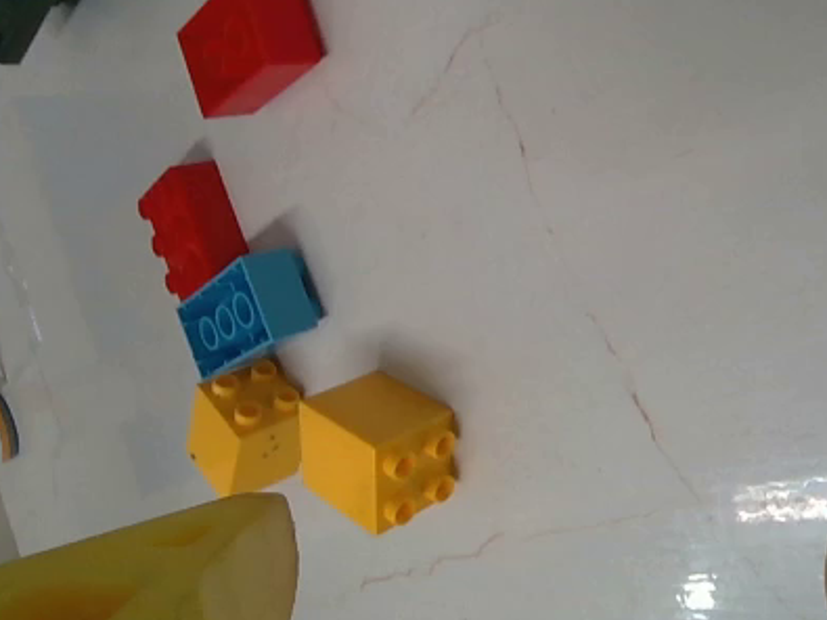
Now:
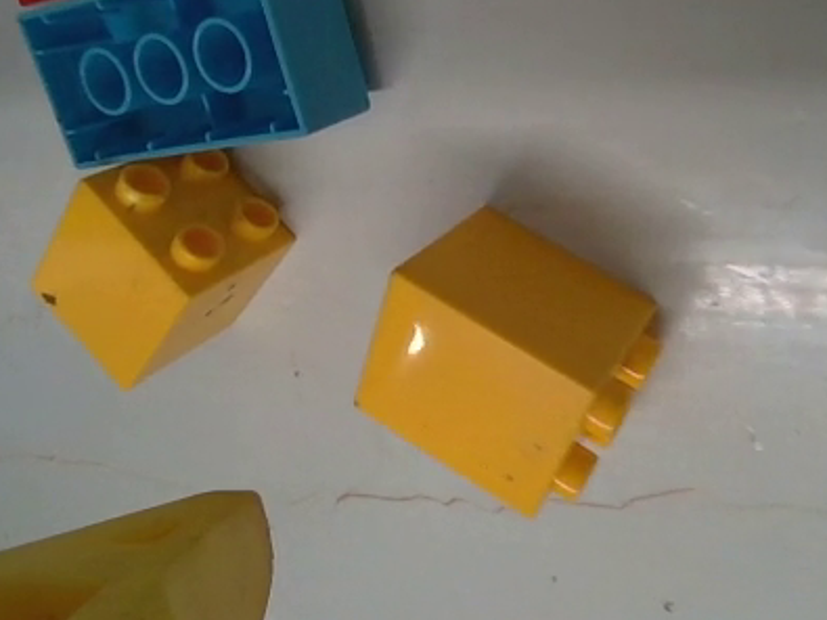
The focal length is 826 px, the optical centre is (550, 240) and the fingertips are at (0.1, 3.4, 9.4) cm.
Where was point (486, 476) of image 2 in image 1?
[352, 514]
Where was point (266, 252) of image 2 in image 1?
[290, 416]
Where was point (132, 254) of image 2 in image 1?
[217, 420]
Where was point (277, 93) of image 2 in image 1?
[259, 322]
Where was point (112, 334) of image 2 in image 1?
[217, 471]
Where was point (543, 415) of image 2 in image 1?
[360, 467]
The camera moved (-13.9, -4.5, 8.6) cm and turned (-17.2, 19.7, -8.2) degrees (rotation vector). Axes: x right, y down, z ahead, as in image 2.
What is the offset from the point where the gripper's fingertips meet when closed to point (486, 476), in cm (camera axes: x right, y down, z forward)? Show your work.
In image 1: (352, 514)
Lens distortion: small
With the camera's turn undone = (352, 514) rotated by (17.2, -19.7, 8.2) degrees = (4, 222)
Disparity in x = 4 - 486 = -482 px
Pixels from centre = 4 - 550 = -546 px
Depth = (focal length * move right - pixels from centre * move ahead) / disparity = (826 * (-13.9) - (-546) * 8.6) / (-482) = (-11481.4 - (-4695.6)) / (-482) = -6785.8 / (-482) = 14.1 cm
Right of the camera = (x - centre x) * depth / focal length = (486 - 550) * 14.1 / 826 = -1.1 cm
Down from the camera = (y - centre y) * depth / focal length = (476 - 240) * 14.1 / 826 = 4.0 cm
From the fingertips = (right, down, depth) - fingertips = (-1.1, 4.0, 14.1) - (0.1, 3.4, 9.4) = (-1.2, 0.6, 4.7) cm
Is that point where the fingertips would close? no
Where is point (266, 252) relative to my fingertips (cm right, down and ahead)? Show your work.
In image 1: (290, 416)
Lens distortion: small
With the camera's turn undone = (290, 416) rotated by (17.2, -19.7, 8.2) degrees = (-80, 104)
Disparity in x = -80 - 266 = -346 px
Pixels from centre = -80 - 550 = -630 px
Depth = (focal length * move right - pixels from centre * move ahead) / disparity = (826 * (-13.9) - (-630) * 8.6) / (-346) = (-11481.4 - (-5418)) / (-346) = -6063.4 / (-346) = 17.5 cm
Right of the camera = (x - centre x) * depth / focal length = (266 - 550) * 17.5 / 826 = -6.0 cm
Down from the camera = (y - centre y) * depth / focal length = (252 - 240) * 17.5 / 826 = 0.3 cm
From the fingertips = (right, down, depth) - fingertips = (-6.0, 0.3, 17.5) - (0.1, 3.4, 9.4) = (-6.1, -3.1, 8.1) cm
Is that point where the fingertips would close? no
